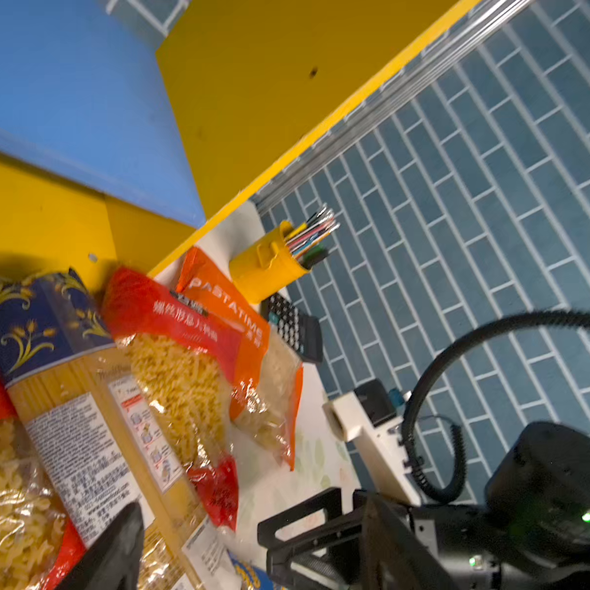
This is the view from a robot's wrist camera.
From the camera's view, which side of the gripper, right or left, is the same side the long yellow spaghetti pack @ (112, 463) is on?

left

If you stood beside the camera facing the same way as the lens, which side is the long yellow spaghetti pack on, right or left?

left

